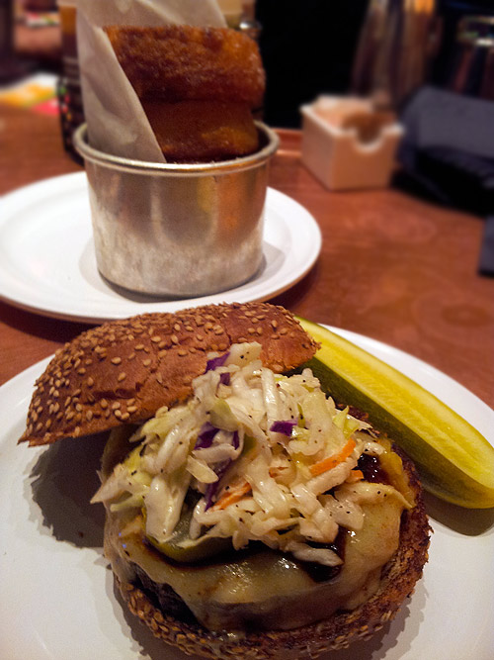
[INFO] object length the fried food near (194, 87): 0.088 metres
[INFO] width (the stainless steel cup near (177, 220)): 0.084 metres
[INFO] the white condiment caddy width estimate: 0.068 metres
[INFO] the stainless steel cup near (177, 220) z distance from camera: 0.385 metres
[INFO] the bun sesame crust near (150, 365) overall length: 0.106 metres
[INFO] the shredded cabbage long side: 0.097 metres
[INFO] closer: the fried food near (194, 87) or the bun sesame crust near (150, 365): The bun sesame crust
